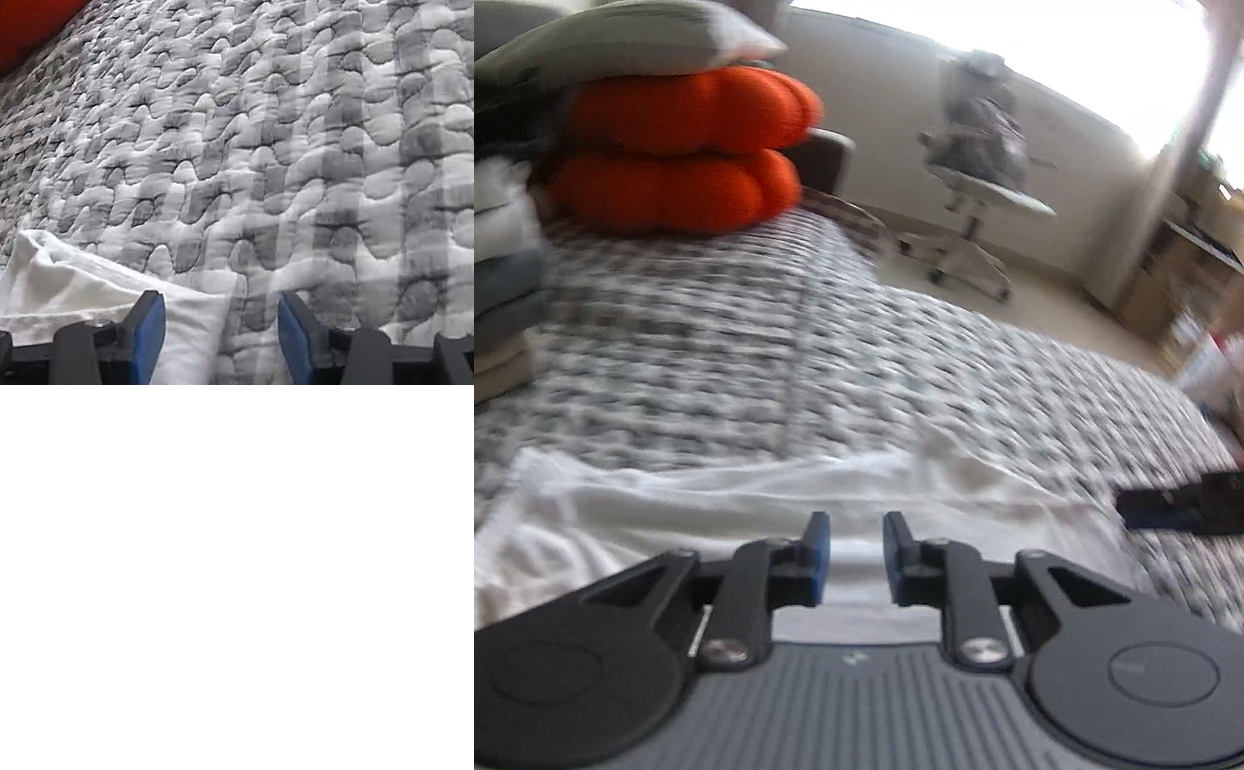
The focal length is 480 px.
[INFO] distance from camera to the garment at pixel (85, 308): 21cm.
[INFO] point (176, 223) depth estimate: 24cm.
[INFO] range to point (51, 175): 34cm.
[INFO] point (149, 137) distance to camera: 29cm.
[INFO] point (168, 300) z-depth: 19cm.
